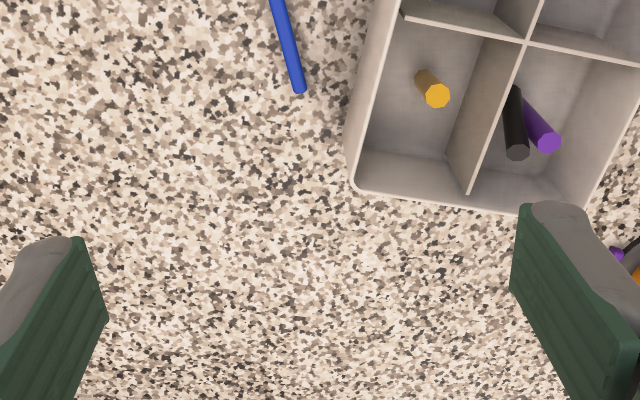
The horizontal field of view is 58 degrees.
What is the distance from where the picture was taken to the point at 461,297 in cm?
51.0

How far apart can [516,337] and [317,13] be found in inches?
13.67

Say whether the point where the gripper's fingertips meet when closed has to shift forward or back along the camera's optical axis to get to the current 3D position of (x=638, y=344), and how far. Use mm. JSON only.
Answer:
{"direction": "back", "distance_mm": 43}

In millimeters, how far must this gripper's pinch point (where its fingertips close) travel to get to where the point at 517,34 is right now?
257

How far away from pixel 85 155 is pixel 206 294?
0.153 metres

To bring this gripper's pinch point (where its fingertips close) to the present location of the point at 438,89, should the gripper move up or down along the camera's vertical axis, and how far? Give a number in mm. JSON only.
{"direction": "up", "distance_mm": 79}

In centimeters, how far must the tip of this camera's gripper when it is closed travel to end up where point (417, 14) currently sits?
23.1

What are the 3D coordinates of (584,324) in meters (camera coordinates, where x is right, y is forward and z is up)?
(0.046, 0.102, -0.022)

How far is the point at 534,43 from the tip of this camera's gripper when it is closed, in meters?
0.252

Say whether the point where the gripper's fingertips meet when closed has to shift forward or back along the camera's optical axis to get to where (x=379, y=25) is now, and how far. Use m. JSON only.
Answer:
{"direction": "forward", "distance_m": 0.208}

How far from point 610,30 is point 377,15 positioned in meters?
0.159

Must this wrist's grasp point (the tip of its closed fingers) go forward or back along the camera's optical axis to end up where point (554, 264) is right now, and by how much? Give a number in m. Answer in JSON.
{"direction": "back", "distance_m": 0.023}

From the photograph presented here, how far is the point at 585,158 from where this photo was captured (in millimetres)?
389

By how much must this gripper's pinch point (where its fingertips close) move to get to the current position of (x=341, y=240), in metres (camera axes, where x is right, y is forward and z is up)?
(0.021, 0.337, -0.019)

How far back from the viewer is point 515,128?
14.65 inches

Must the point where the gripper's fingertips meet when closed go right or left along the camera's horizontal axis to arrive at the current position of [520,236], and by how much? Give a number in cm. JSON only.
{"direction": "right", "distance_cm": 4.8}

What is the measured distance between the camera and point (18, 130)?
16.23 inches

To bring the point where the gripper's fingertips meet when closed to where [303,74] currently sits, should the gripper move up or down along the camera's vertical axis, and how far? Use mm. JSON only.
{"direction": "up", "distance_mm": 99}

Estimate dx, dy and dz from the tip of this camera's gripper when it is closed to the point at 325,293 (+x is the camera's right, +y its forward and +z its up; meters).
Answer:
(0.008, 0.365, -0.066)

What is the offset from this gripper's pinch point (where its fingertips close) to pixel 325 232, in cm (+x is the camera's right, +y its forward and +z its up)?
(0.8, 33.3, -1.2)
